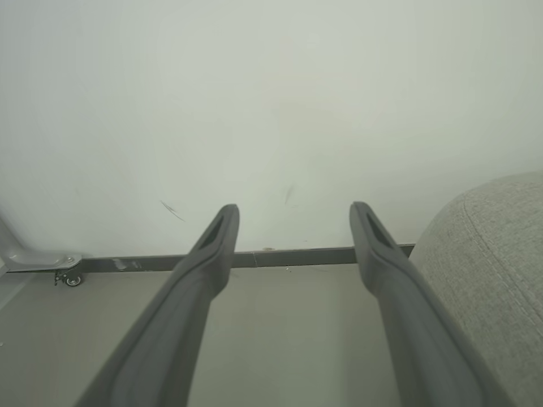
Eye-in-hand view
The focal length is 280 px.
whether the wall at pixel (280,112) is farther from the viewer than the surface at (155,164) no
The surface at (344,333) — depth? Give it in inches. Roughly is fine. The camera is 20 inches from the surface at (344,333).
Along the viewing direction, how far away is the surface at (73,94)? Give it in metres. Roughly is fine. 0.53 metres from the camera.
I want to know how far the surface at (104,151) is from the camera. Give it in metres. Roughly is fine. Roughly 0.58 metres.
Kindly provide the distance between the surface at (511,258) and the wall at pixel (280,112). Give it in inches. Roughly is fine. It comes to 16 inches.
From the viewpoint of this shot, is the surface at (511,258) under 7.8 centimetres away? no
